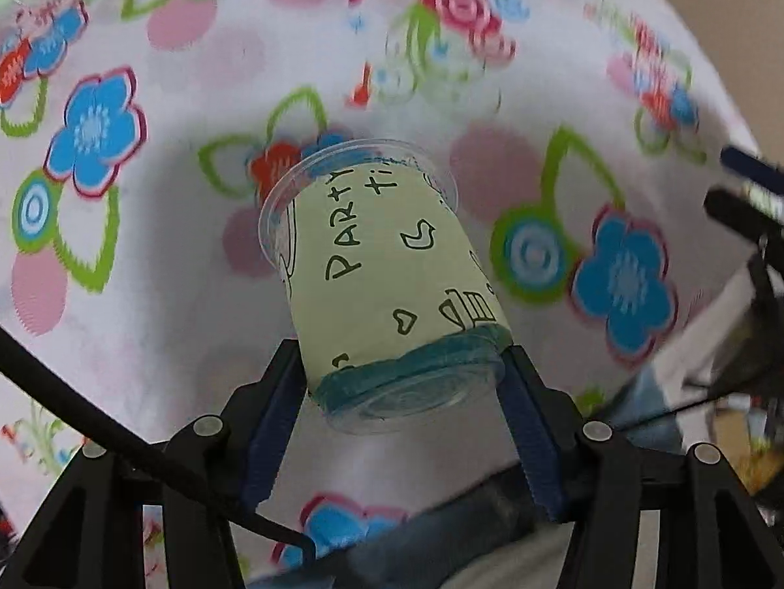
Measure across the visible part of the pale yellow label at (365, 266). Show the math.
Physical size: about 5.4 cm
Edge pixels: (287, 291), (466, 236)
Apparent size = sqrt((466 - 287)^2 + (291 - 236)^2) = 187 px
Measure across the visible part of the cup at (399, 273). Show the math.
Physical size: about 5.5 cm
Edge pixels: (292, 315), (471, 246)
Apparent size = sqrt((471 - 292)^2 + (315 - 246)^2) = 192 px
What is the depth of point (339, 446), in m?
0.181
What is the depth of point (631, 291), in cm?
21.3
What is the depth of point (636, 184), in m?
0.227
